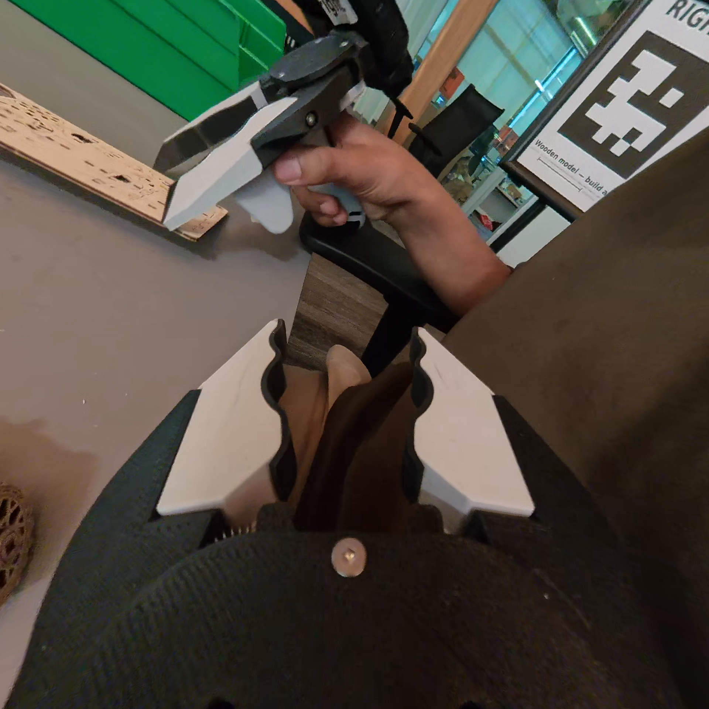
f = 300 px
Give me the difference in range between the surface at 84,28 and the surface at 677,162, the first being farther. No need to be exact. Don't use digits.
Six centimetres
Give me the difference in range between the surface at 153,390 and the surface at 681,534, the first being farther. No need to be exact. Don't use digits.
Five centimetres
Give me the difference in range between the surface at 451,492 and the surface at 232,699, the first being farther. No need to be exact. Don't use digits.
Three centimetres
Straight-line distance, the surface at 84,28 to the surface at 232,699? No need to be exact. Don't use digits.
Forty-five centimetres
Work out how far the surface at 372,320 is from the camera's viewpoint. No need to be exact. Don't use digits.
One hundred seventy centimetres
How far does the surface at 677,162 sit from the surface at 372,320? No need to be exact. Don't use digits.
One hundred fifty-one centimetres
